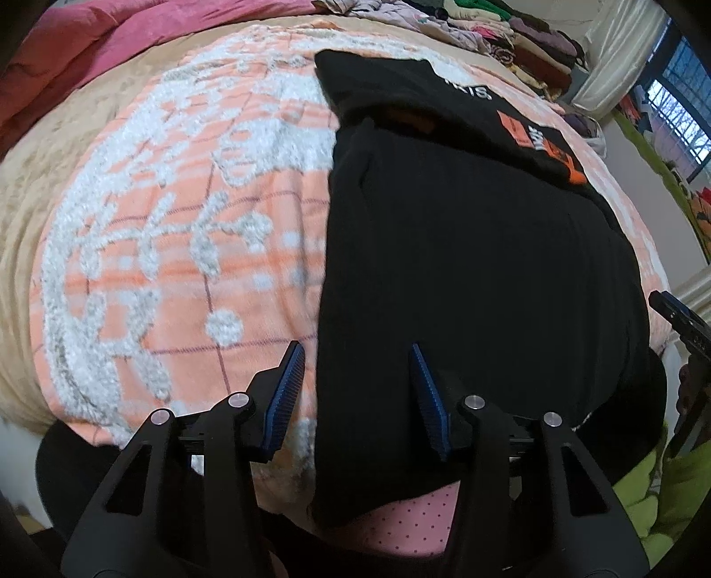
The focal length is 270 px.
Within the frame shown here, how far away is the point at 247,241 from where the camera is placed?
12.6cm

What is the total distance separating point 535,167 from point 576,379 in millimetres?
201

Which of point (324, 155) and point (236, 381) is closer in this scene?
point (236, 381)

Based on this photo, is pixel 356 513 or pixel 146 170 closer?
pixel 356 513

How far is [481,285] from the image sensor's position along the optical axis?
0.138m

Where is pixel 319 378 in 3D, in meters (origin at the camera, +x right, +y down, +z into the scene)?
(-0.014, 0.038, 0.105)

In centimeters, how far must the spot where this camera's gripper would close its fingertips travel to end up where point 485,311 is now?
7.3

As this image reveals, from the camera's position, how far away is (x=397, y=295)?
121mm

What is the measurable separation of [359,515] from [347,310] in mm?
91

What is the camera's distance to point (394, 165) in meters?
0.155

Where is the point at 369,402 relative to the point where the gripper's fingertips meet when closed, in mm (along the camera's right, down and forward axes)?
(6, 12, -31)

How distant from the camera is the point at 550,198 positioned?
8.08 inches

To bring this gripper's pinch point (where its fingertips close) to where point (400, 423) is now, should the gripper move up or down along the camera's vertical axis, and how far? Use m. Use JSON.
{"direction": "down", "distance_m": 0.021}

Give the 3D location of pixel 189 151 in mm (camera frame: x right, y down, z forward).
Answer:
(-113, -90, 147)

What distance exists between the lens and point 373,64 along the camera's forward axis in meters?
0.224

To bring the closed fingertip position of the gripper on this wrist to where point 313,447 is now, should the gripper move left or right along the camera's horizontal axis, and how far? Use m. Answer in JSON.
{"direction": "left", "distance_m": 0.018}

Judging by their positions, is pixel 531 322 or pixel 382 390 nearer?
pixel 382 390

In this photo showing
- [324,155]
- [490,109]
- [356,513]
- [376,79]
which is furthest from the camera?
[490,109]

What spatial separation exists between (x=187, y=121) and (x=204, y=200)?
0.114m

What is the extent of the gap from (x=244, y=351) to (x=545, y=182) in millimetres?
303

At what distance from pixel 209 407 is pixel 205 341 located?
0.099 ft

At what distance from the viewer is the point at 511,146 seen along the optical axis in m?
0.205

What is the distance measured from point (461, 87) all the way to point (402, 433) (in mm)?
414

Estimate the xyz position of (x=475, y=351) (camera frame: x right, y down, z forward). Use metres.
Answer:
(0.060, 0.034, 0.124)

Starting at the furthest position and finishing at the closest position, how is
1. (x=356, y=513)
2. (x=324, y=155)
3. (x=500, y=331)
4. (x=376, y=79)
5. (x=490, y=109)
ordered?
(x=490, y=109)
(x=376, y=79)
(x=324, y=155)
(x=500, y=331)
(x=356, y=513)

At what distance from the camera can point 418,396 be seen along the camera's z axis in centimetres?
9.4

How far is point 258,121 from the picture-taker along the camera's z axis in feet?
0.555
